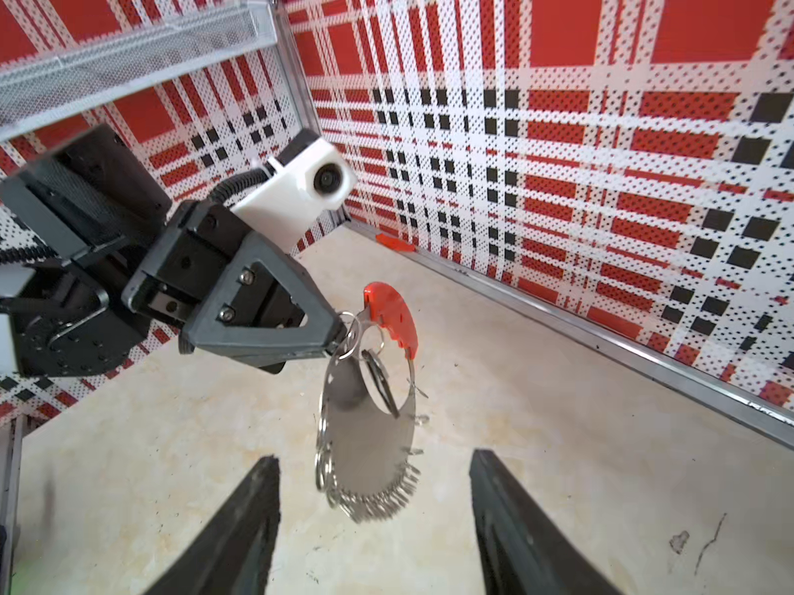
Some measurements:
| Tool tip up/down in camera frame to the red segment at 707,29 | up |
| the red segment at 707,29 forward offset from the gripper tips along the tool axis (mm) | 260 |
| the red segment at 707,29 horizontal offset from tool tip (mm; use signs: + is left) | -269 |
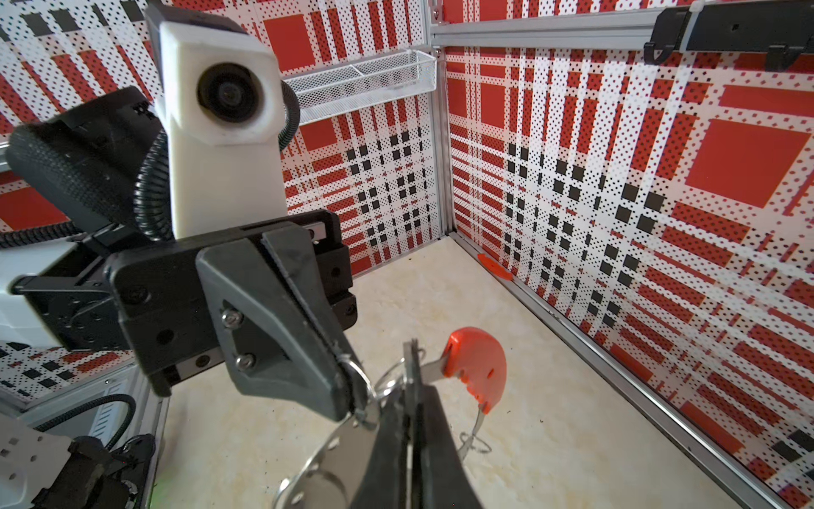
| Tool tip up/down in camera frame to the red segment at 736,170 | up |
| the red segment at 736,170 forward offset from the gripper tips along the tool axis (mm) | 228 |
| the red segment at 736,170 horizontal offset from tool tip (mm; use signs: + is left) | -334 |
